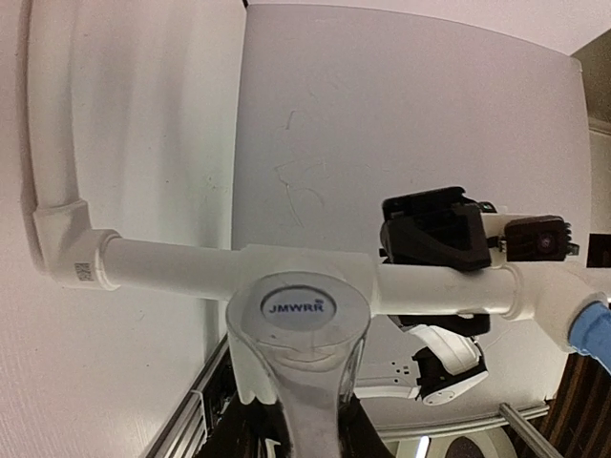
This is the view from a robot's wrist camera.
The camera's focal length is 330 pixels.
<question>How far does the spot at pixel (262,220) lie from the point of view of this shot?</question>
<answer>677 mm</answer>
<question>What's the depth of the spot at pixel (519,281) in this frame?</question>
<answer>143 mm</answer>
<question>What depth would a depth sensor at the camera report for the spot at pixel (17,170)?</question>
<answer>126 mm</answer>
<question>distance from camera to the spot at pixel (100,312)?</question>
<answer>209 mm</answer>
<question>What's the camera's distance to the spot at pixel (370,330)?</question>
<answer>679 mm</answer>
